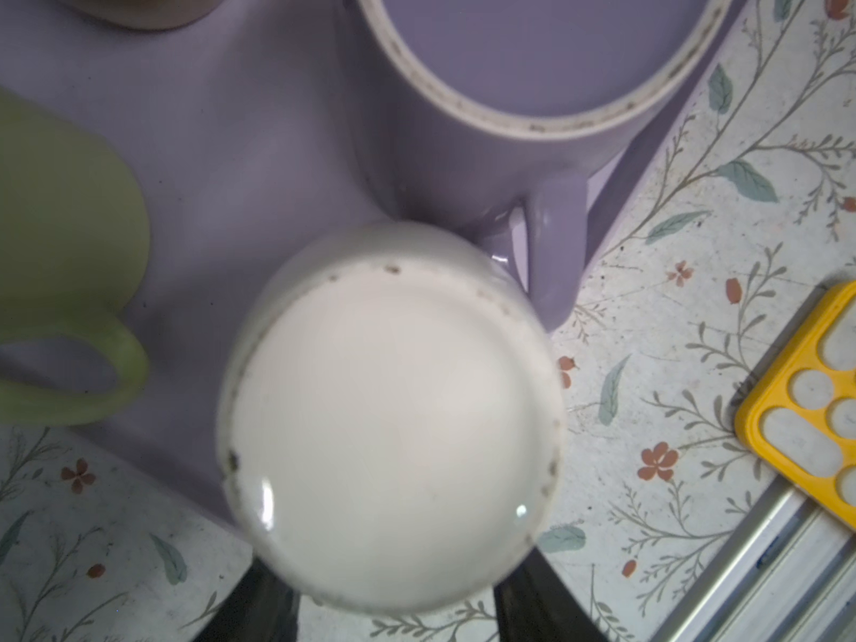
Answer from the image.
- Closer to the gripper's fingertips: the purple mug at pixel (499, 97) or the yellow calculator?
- The purple mug
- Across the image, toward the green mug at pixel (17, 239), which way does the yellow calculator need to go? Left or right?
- Left
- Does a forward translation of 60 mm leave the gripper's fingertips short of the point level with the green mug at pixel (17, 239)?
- No
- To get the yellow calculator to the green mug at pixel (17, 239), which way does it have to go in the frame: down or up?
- Up
